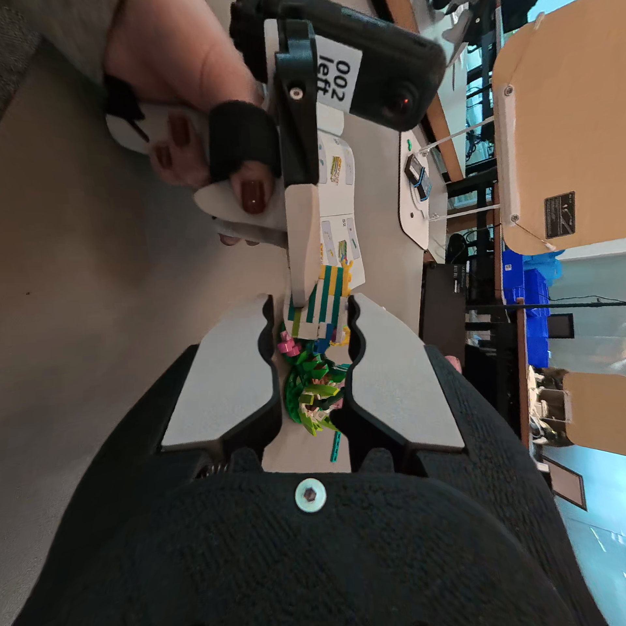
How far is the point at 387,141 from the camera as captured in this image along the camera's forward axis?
0.457m

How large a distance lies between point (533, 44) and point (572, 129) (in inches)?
5.28

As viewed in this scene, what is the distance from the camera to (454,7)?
1.963 ft

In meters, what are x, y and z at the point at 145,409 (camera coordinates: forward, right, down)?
(0.071, -0.045, 0.026)

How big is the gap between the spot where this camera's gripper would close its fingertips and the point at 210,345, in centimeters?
6.6

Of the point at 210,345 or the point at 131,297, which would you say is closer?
the point at 210,345

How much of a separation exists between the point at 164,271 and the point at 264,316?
0.107 meters

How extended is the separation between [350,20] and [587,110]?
0.477 m

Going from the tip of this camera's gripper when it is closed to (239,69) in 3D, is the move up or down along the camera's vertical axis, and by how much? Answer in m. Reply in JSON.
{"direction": "up", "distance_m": 0.102}

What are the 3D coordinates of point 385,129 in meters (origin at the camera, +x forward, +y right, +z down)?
(0.451, 0.125, -0.315)

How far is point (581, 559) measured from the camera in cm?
253.0

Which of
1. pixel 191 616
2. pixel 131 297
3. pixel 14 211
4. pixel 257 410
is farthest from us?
pixel 131 297

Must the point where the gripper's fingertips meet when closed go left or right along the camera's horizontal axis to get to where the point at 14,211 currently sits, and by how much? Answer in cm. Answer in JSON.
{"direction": "left", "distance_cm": 14.0}

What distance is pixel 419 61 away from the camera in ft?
0.483

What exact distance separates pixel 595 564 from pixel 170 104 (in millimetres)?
4370

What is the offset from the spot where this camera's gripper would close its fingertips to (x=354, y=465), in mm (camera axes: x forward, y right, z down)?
(186, 53, 199)

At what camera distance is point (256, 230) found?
0.150m

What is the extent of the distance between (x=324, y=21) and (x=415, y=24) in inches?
18.78

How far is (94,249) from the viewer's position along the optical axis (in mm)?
146

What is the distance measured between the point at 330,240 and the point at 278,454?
238mm

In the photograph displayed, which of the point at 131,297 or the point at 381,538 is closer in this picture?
the point at 381,538

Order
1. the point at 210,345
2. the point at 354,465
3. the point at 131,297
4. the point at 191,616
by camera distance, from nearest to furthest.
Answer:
the point at 191,616, the point at 210,345, the point at 131,297, the point at 354,465

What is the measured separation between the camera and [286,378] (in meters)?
0.256

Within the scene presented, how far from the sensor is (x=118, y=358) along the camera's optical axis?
0.153 meters

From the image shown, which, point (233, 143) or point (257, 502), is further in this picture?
point (233, 143)

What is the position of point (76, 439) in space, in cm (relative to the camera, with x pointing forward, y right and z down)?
(13.8, -12.4, 6.6)

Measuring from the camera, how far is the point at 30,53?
0.128 m
